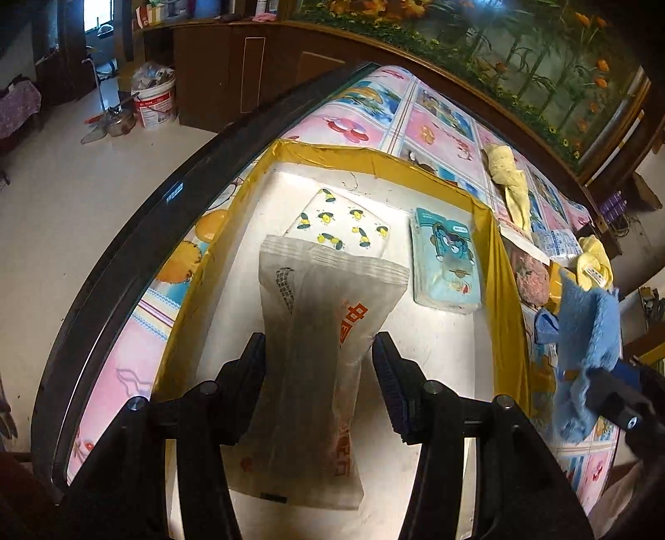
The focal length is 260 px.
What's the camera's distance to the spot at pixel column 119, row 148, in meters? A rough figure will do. 1.14 m
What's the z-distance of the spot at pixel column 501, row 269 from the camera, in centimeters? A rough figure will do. 15 cm
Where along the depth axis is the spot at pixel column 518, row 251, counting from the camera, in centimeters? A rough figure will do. 20 cm
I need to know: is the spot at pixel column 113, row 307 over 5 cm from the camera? yes
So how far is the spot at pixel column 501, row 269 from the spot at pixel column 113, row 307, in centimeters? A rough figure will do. 26 cm
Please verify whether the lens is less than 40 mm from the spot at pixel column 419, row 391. no
